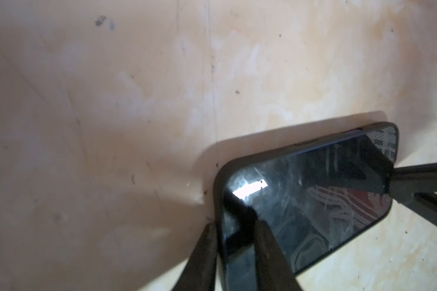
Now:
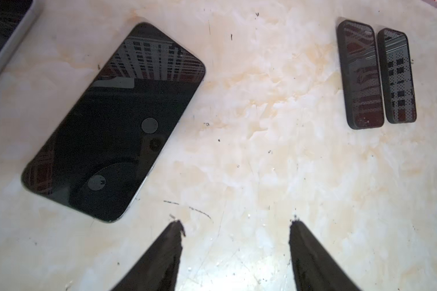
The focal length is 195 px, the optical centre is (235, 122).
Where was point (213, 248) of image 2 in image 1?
out of view
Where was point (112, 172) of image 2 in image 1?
out of view
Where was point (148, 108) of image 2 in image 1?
out of view
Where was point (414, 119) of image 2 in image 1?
out of view
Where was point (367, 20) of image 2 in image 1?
out of view
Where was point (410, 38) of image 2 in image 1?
out of view
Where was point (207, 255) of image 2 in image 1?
out of view
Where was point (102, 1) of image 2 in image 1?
out of view
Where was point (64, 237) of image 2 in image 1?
out of view
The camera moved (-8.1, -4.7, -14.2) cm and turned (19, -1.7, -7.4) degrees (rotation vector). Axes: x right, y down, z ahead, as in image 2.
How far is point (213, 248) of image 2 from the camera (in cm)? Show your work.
Same point in image 1: out of view, so can't triangulate
Estimated depth ≈ 18.2 cm
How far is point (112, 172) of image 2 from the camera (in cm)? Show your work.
Same point in image 1: out of view, so can't triangulate
Estimated depth ≈ 14.9 cm
